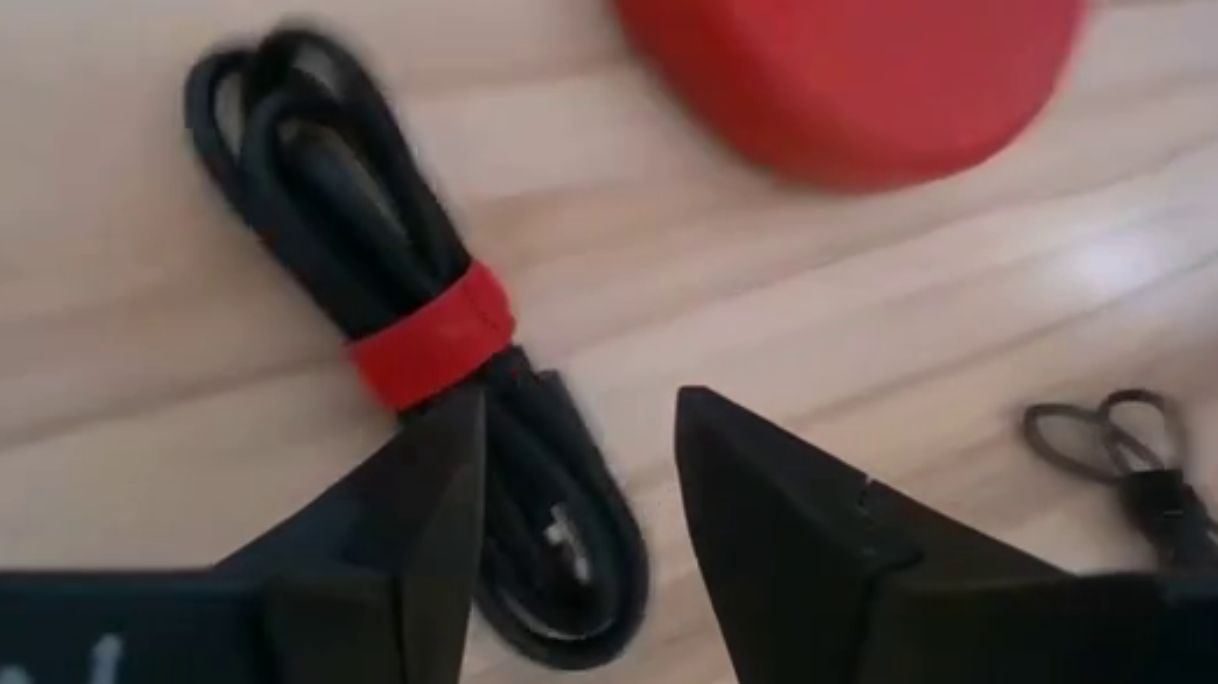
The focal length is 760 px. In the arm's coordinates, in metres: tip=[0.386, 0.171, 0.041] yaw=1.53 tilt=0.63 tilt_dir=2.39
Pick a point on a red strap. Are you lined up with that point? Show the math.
Red strap: pixel (421, 356)
Spot straight below the gripper: (505, 418)
Gap right in the image ≈ -0.017 m
Gap up in the image ≈ 0.011 m
Image right, in the arm's axes = (cos(yaw), sin(yaw)) = (cos(1.53), sin(1.53)) = (0.041, 0.999)
Image up, in the arm's axes = (-sin(yaw), cos(yaw)) = (-0.999, 0.041)
Move = gap right · image right + gap up · image up = -0.017 · (0.041, 0.999) + 0.011 · (-0.999, 0.041) = (-0.012, -0.017) m
Target = tip + move = (0.386, 0.171) + (-0.012, -0.017) = (0.374, 0.154) m
Distance to move = √((-0.012)² + (-0.017)²) = 0.021 m
Lined up (within 0.02 m)? 0.021 ≥ 0.02, so no
